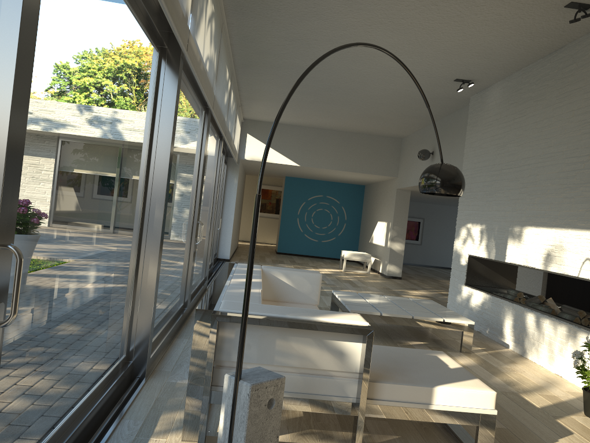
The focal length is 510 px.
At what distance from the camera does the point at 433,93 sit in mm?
7176

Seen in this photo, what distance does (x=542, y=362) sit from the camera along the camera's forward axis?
15.6ft

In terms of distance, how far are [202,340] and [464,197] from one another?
211 inches

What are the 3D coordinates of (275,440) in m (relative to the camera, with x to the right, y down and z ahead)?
(-0.08, 0.90, 2.11)

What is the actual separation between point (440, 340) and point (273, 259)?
24.5ft

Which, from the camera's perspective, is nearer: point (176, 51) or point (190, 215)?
point (176, 51)

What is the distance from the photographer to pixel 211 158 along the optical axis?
6.26 m

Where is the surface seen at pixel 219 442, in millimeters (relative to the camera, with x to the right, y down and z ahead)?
(-302, 880, 2062)

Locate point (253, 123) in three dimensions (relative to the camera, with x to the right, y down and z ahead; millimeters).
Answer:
(-880, -2082, 10893)

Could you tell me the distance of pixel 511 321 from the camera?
5.41 meters

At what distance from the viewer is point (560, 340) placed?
452 cm

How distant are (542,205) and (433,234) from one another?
10988 mm

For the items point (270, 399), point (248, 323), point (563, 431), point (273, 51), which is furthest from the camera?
point (273, 51)

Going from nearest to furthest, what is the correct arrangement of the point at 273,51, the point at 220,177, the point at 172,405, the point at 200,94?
the point at 172,405
the point at 200,94
the point at 273,51
the point at 220,177

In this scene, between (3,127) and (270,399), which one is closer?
(3,127)

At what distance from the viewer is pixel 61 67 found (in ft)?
5.77

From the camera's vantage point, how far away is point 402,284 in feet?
34.0

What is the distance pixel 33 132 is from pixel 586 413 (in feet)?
12.2

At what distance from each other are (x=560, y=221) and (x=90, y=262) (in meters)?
4.12

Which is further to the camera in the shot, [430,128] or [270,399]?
[430,128]

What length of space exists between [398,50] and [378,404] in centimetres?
418

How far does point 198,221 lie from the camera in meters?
5.12

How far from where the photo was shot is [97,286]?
97.2 inches
